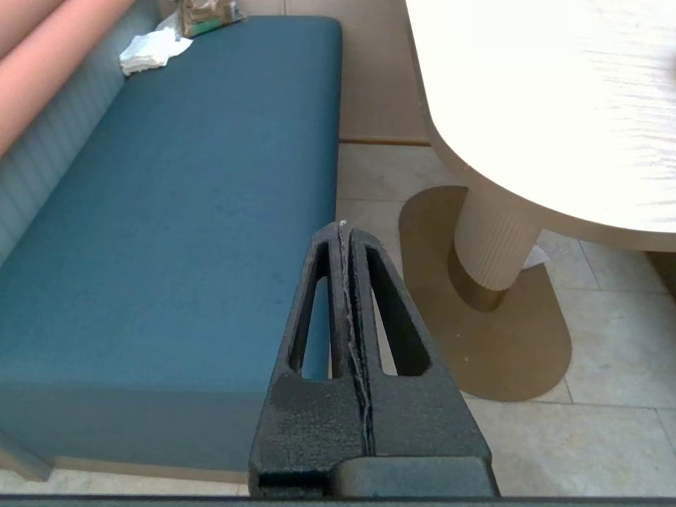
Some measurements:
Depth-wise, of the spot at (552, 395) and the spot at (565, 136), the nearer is the spot at (565, 136).
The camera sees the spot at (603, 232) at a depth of 361 mm.
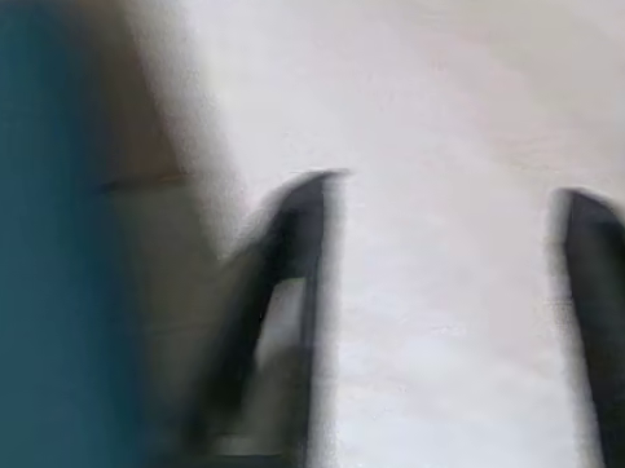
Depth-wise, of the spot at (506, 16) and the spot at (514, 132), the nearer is the spot at (514, 132).
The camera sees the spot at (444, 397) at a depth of 452 mm.
